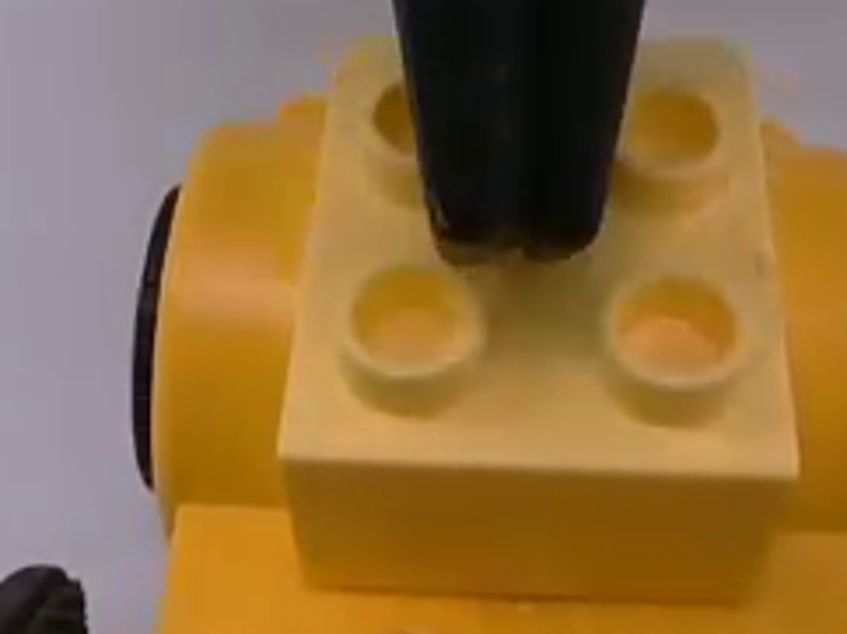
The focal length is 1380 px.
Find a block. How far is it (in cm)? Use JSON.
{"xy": [512, 432], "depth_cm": 8.4}
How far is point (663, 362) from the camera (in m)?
0.087
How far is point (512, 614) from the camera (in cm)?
9.3
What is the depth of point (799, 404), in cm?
10.0
